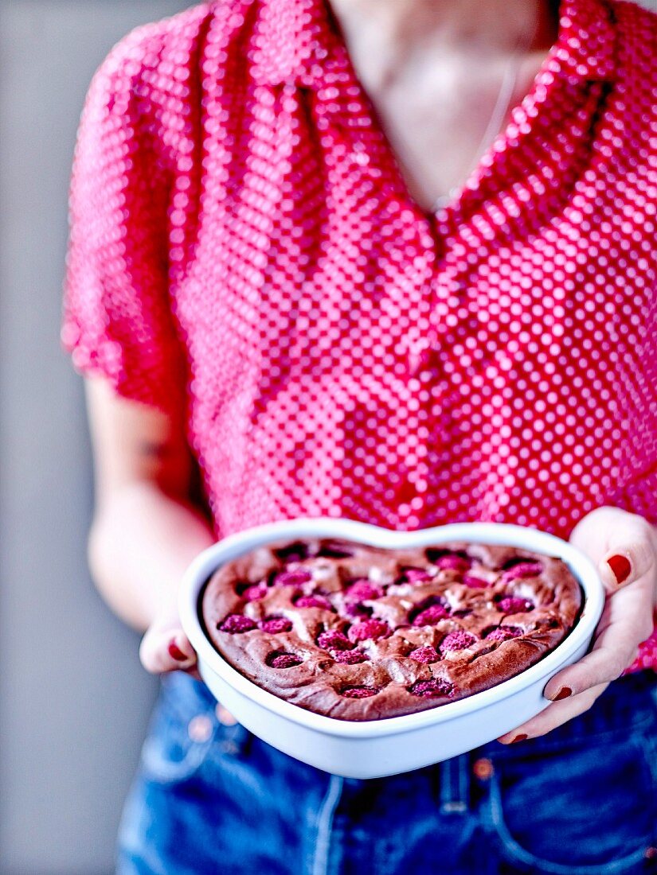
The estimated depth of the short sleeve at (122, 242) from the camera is 85.2 centimeters.
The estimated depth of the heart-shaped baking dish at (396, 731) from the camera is 66.4 centimeters.
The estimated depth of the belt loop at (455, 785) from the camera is 78.6 centimeters.
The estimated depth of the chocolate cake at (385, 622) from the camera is 77.3 centimeters.
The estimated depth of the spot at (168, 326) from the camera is 89.3 centimeters.
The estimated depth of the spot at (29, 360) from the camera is 120.9 centimeters.
